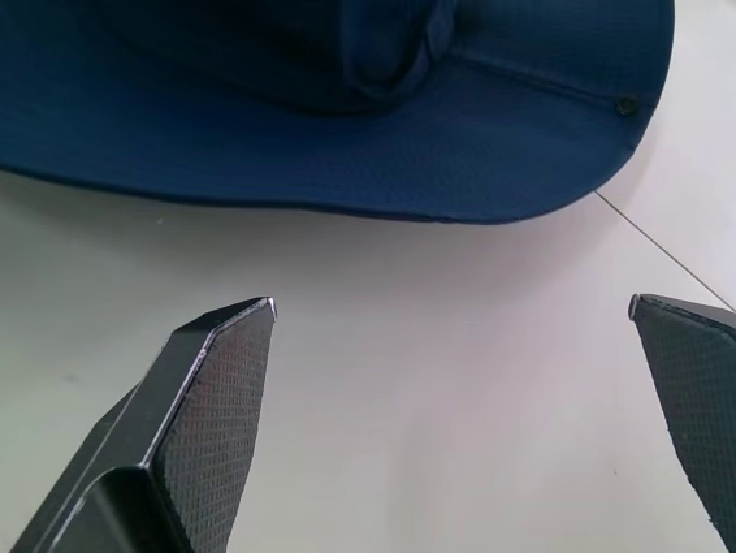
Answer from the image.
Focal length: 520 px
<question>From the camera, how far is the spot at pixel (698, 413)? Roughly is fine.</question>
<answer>It's about 3 inches away.</answer>
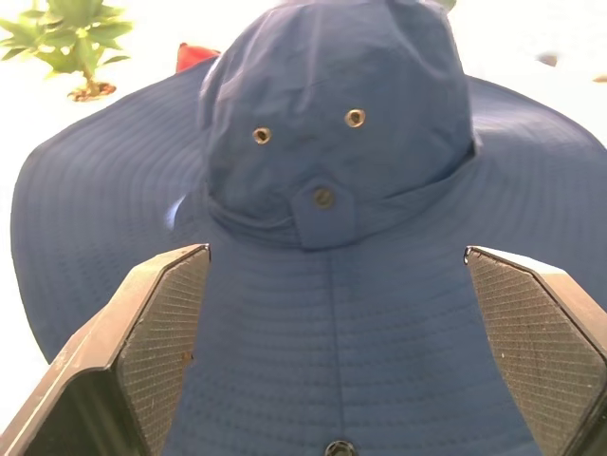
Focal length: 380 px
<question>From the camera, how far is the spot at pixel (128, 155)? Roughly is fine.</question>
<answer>It's about 9 inches away.</answer>
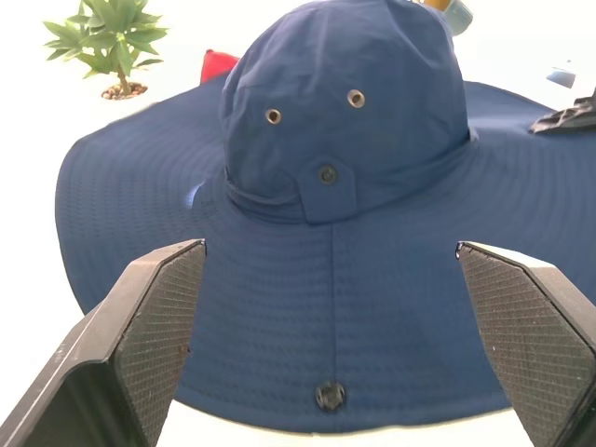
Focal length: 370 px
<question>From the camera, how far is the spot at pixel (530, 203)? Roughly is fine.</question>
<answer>It's about 7 inches away.</answer>
